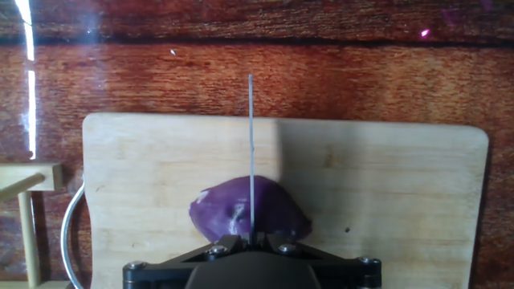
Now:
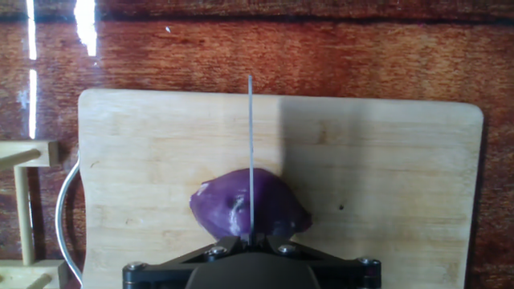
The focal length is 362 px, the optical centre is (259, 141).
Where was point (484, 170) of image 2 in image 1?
[487, 191]
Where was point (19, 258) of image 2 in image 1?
[25, 280]
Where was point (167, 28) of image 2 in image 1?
[172, 51]
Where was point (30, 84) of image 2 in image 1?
[32, 107]
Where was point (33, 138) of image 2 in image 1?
[36, 160]
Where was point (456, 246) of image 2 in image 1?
[459, 267]
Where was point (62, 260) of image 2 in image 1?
[67, 281]
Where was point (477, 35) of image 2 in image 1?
[483, 58]
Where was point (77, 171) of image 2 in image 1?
[82, 194]
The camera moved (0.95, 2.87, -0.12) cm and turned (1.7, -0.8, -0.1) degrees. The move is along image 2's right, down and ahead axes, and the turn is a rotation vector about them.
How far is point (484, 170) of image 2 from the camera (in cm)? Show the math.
Match in image 1: (487, 191)
Lens distortion: small
Without the rotation = (487, 191) rotated by (-1.7, 0.8, 0.1) degrees = (495, 203)
Shift in y = 203 - 170 = 33 px
Pixels from centre = 203 - 141 = 62 px
Depth = (focal length · move down - pixels from centre · move ahead) / shift = (362 · 2.87 - 62 · (-0.12)) / 33 = (1038.94 - (-7.44)) / 33 = 1046.38 / 33 = 31.7 cm
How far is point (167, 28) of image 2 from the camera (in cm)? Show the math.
Match in image 1: (172, 51)
Lens distortion: small
Without the rotation = (172, 51) rotated by (-1.7, 0.8, 0.1) degrees = (178, 62)
Shift in y = 62 - 28 = 34 px
Pixels from centre = 62 - 141 = -79 px
Depth = (focal length · move down - pixels from centre · move ahead) / shift = (362 · 2.87 - (-79) · (-0.12)) / 34 = (1038.94 - 9.48) / 34 = 1029.46 / 34 = 30.3 cm
